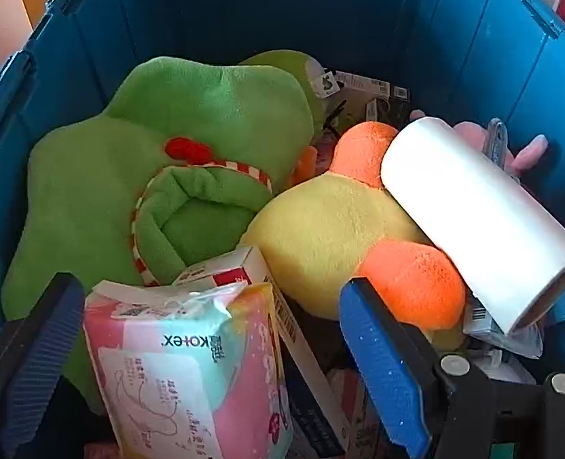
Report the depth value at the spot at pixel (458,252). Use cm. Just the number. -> 15.8
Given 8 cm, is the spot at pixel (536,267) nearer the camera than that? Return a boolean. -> False
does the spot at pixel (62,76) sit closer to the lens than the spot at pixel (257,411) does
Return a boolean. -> False
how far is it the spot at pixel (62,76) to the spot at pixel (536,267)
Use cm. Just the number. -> 25.9
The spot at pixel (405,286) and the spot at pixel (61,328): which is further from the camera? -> spot at pixel (405,286)
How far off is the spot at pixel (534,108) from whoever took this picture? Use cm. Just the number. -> 28.0
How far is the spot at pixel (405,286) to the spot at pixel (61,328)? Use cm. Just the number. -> 12.6
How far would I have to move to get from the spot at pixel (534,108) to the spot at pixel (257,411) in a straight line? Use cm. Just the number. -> 29.4
